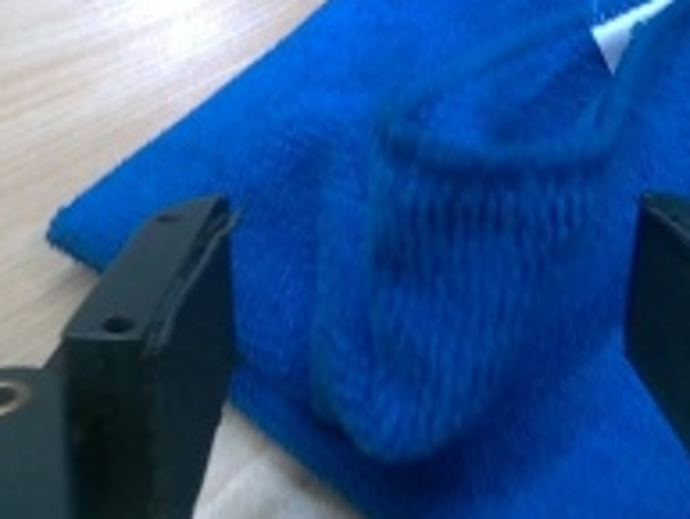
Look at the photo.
The z-distance from the camera to the surface at 398,374 is 9.4 cm.
From the lens, the surface at 341,306 is about 10.1 cm away.
Seen from the camera, of the surface at 109,377 and the surface at 169,55 the further one is the surface at 169,55.
